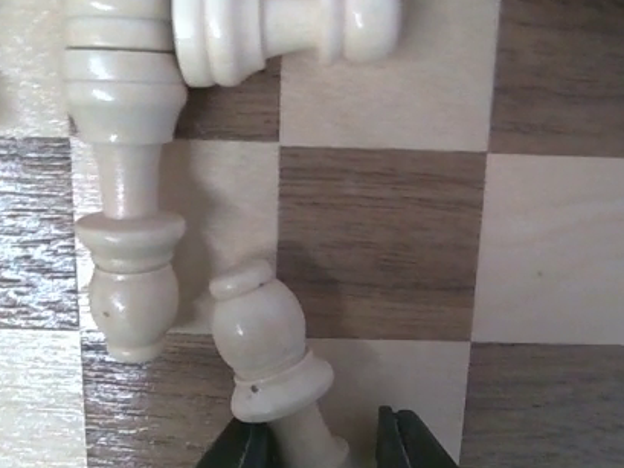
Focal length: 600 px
Prompt: Estimate how far from the lens the spot at (611, 212) is.
Response: Looks like 9.0 cm.

Prompt: Estimate how far from the lens the spot at (151, 22) is.
Response: Looks like 7.1 cm.

Prompt: Estimate how far from the lens the spot at (542, 459) is.
Response: Looks like 9.8 cm.

Prompt: Estimate how far from the lens the spot at (118, 86) is.
Response: Looks like 7.1 cm.

Prompt: Estimate how far from the lens the spot at (131, 229) is.
Response: Looks like 7.6 cm.

Prompt: Estimate how far from the lens the spot at (554, 99) is.
Response: Looks like 8.7 cm.

Prompt: Any idea how far the spot at (611, 212) is from the spot at (151, 22)?
Response: I get 7.1 cm.

Prompt: If you stretched a string from the spot at (554, 99) straight to the spot at (131, 229), how long would it be?
Response: Estimated: 6.2 cm.

